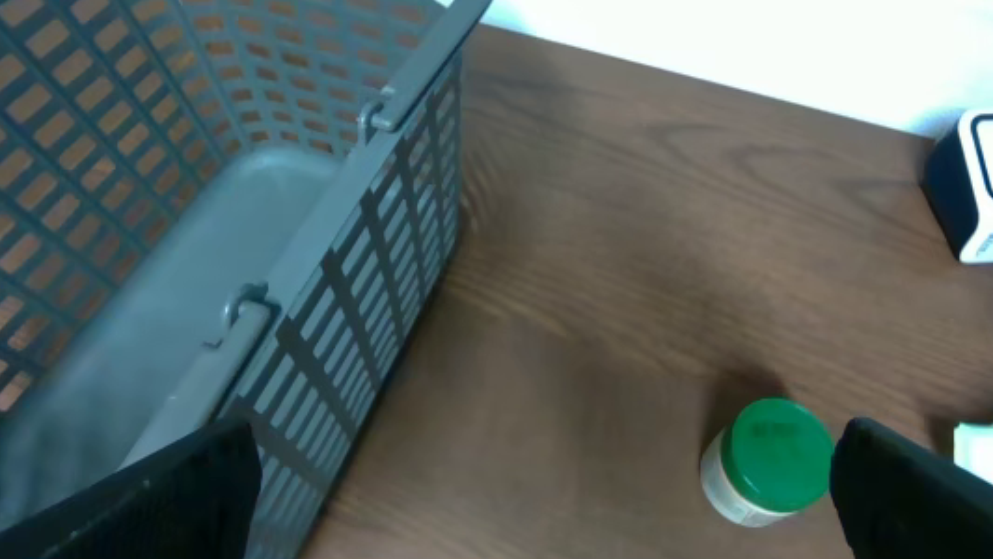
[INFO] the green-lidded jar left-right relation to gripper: right
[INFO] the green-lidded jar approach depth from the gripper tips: 20.4 cm
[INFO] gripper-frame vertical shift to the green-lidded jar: 21.6 cm down
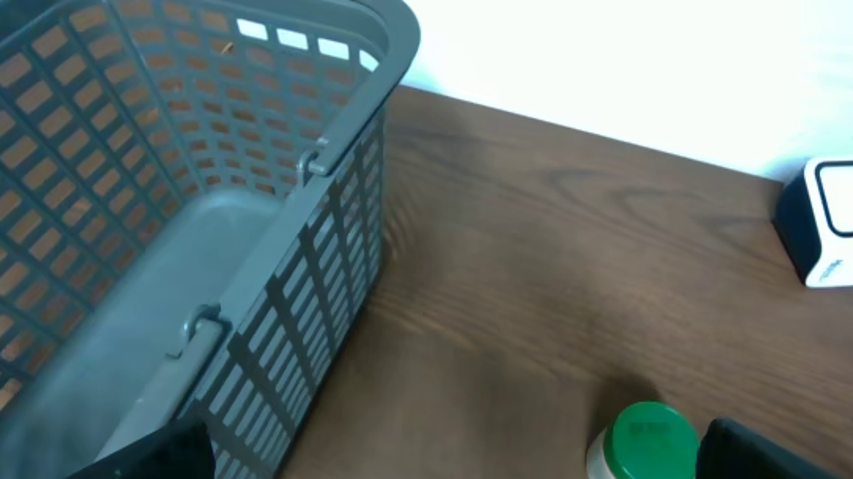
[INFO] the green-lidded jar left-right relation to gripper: right
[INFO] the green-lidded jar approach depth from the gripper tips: 20.5 cm
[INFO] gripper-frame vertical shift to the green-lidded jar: 21.6 cm down
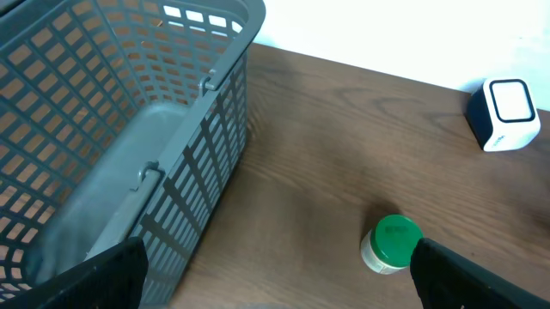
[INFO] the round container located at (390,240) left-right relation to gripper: right
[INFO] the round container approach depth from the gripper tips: 21.1 cm
